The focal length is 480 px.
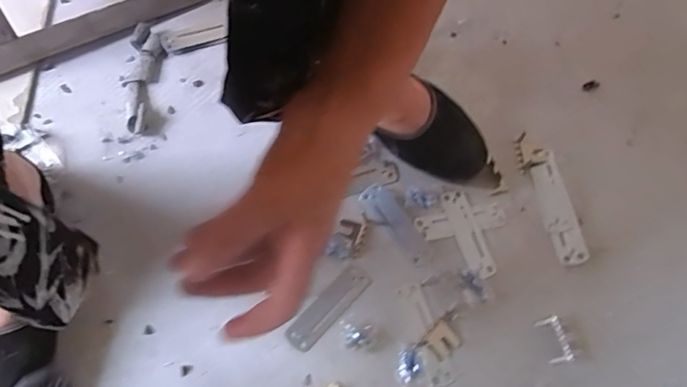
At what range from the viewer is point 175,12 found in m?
0.601

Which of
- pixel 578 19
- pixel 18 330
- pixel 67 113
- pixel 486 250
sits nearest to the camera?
pixel 18 330

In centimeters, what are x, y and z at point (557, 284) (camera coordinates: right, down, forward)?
(21.0, 9.0, 47.4)

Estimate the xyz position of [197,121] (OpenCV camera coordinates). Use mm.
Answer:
(-167, -82, 545)

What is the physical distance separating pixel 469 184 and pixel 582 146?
0.444 ft

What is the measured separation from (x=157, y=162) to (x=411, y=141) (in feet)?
0.908

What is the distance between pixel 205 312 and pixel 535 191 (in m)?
0.363

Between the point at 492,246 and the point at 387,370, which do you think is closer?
the point at 387,370

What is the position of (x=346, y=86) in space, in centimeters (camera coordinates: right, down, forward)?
(0.1, -5.5, 24.6)

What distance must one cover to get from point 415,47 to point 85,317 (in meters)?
0.381

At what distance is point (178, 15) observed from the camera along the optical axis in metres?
0.598

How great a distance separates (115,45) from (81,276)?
1.389 feet

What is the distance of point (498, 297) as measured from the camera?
462 mm

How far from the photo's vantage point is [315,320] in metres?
0.450

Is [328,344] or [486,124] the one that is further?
[486,124]

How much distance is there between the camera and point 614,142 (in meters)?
0.549

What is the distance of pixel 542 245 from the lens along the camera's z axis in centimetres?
49.1

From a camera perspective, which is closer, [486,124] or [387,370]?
[387,370]

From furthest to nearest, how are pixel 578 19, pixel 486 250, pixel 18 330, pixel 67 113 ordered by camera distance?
pixel 578 19 → pixel 67 113 → pixel 486 250 → pixel 18 330

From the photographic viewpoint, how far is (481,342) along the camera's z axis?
442 mm

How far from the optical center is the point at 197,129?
1.767 ft

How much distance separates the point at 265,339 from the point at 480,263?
22.2cm

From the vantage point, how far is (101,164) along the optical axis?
1.675 ft
